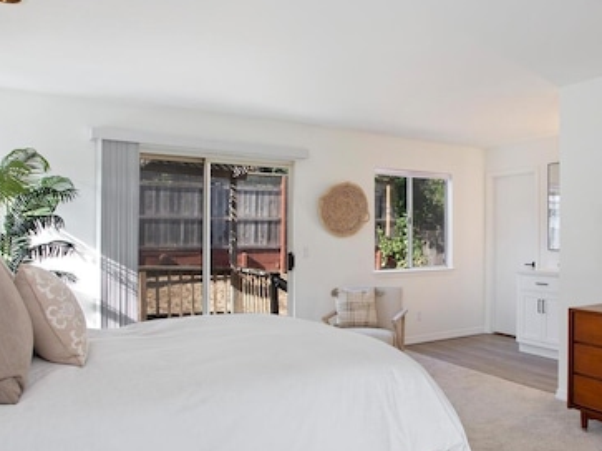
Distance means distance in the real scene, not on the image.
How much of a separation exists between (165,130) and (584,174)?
3.57 m

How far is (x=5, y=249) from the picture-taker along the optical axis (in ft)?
13.2

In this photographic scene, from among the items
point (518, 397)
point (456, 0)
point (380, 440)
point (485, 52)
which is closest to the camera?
point (380, 440)

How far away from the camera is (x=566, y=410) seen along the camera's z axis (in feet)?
11.5

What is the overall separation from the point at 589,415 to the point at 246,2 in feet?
10.4

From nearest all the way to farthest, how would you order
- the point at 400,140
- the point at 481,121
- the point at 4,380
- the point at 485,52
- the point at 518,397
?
the point at 4,380, the point at 485,52, the point at 518,397, the point at 481,121, the point at 400,140

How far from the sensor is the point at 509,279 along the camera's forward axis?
6272mm

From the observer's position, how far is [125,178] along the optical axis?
15.2 feet

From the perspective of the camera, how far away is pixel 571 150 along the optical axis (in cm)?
379

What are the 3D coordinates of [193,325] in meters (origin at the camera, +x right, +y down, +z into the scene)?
(-0.54, 0.52, 2.76)

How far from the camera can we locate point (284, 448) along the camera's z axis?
171 cm

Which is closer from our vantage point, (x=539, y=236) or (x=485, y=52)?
(x=485, y=52)

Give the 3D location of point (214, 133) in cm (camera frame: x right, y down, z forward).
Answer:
(-78, -86, 505)

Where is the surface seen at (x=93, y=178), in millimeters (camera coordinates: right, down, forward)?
(-1704, -388, 4632)

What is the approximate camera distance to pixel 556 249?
5.59 metres

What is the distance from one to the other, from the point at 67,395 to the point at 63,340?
0.39 m

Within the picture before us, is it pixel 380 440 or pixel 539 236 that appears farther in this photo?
pixel 539 236

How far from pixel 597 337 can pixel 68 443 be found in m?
3.00

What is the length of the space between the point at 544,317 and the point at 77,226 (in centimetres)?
455

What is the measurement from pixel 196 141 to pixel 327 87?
1476mm

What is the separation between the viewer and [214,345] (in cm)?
228

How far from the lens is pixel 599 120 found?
11.8 feet

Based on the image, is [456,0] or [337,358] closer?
[337,358]
